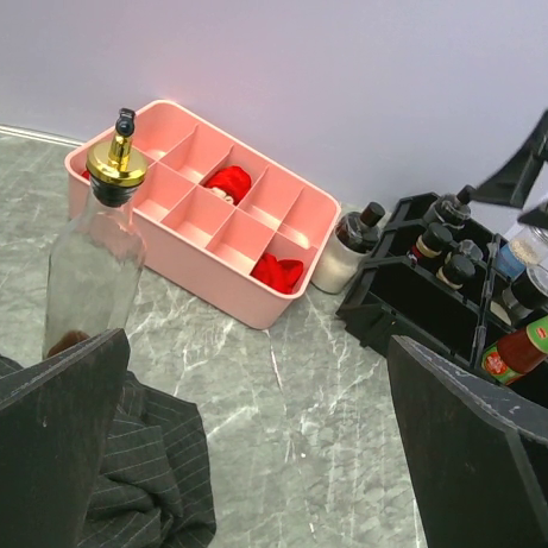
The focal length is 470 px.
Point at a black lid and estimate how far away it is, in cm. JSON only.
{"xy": [460, 270], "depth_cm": 65.7}
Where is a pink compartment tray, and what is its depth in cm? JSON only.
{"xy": [188, 222], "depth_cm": 63.7}
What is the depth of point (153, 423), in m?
0.447
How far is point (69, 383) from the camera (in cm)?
10.7
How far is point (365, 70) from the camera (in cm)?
67.0
